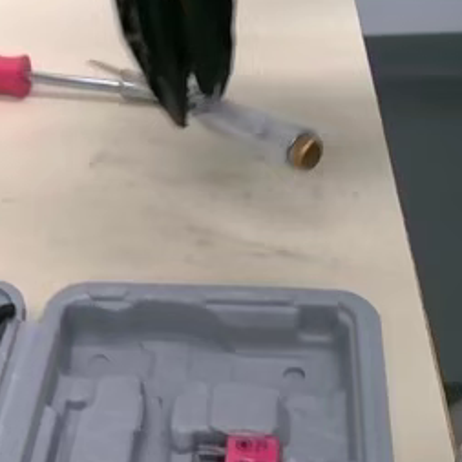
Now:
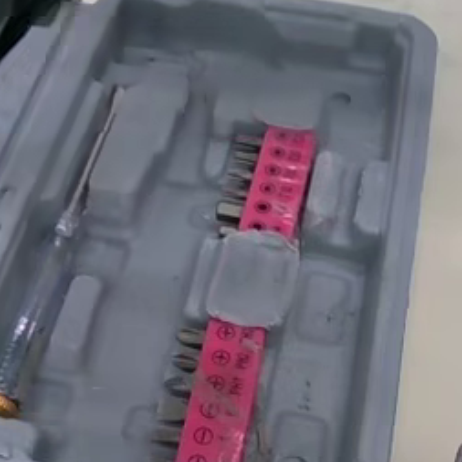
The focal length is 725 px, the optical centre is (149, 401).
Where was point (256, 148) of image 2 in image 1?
[220, 459]
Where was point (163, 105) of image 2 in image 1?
[120, 425]
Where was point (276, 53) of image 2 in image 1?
[224, 342]
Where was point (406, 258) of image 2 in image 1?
out of view
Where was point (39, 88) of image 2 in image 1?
out of view
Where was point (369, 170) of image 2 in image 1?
out of view
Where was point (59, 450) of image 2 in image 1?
out of view
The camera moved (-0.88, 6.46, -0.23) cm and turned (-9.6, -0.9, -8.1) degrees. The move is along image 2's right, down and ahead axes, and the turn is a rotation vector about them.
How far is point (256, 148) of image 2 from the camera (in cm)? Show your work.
Match in image 1: (220, 459)
Lens distortion: small
Corrected for the turn = (220, 459) rotated by (9.6, 0.9, 8.1) degrees = (231, 348)
Disparity in y = 348 − 148 = 200 px
Pixels from centre = 348 − 401 = -53 px
Depth = (focal length × move down − pixels from centre × move ahead) / disparity = (725 × 6.46 − (-53) × (-0.23)) / 200 = (4683.5 − 12.19) / 200 = 4671.31 / 200 = 23.4 cm
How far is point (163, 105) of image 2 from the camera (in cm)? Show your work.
Match in image 1: (120, 425)
Lens distortion: small
Corrected for the turn = (120, 425) rotated by (9.6, 0.9, 8.1) degrees = (137, 300)
Disparity in y = 300 − 105 = 195 px
Pixels from centre = 300 − 401 = -101 px
Depth = (focal length × move down − pixels from centre × move ahead) / disparity = (725 × 6.46 − (-101) × (-0.23)) / 195 = (4683.5 − 23.23) / 195 = 4660.27 / 195 = 23.9 cm
